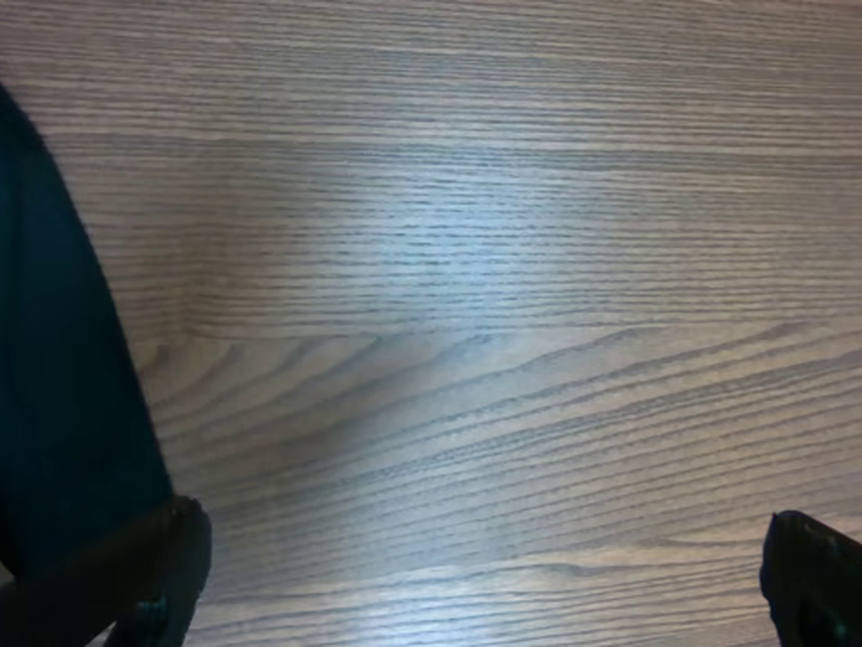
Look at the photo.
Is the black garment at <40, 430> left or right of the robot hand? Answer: left
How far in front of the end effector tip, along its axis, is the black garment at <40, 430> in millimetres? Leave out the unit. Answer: 122
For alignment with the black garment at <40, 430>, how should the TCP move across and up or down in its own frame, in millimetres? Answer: left 184, down 70
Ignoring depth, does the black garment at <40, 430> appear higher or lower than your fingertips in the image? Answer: higher
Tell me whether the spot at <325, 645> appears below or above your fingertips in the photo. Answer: below
